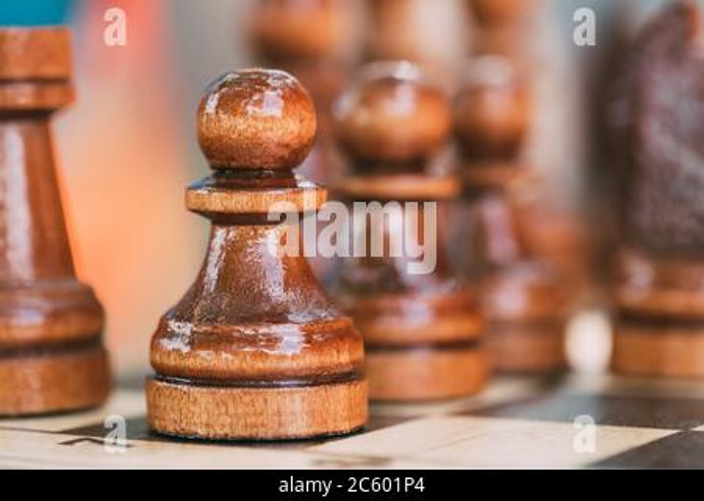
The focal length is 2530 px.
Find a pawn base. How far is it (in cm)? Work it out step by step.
Pixel: (255, 410)
Opposite edges: (147, 409), (366, 410)
Span in the image = sqrt((366 - 147)^2 + (410 - 409)^2) = 219 px
Physical span: about 2.7 cm
Distance = focal length * physical span / span in the image = 2530 * 2.7 / 219 = 31.2 cm
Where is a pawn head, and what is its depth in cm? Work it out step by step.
Pixel: (255, 121)
Opposite edges: (197, 124), (315, 118)
Span in the image = sqrt((315 - 197)^2 + (124 - 118)^2) = 118 px
Physical span: about 1.4 cm
Distance = focal length * physical span / span in the image = 2530 * 1.4 / 118 = 30.0 cm
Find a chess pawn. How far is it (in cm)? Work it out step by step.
Pixel: (254, 287)
Opposite edges: (254, 71), (257, 437)
Span in the image = sqrt((257 - 254)^2 + (437 - 71)^2) = 366 px
Physical span: about 4.5 cm
Distance = focal length * physical span / span in the image = 2530 * 4.5 / 366 = 31.1 cm
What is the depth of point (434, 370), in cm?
36.6
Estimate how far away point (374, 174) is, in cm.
37.1
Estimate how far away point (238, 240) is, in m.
0.317
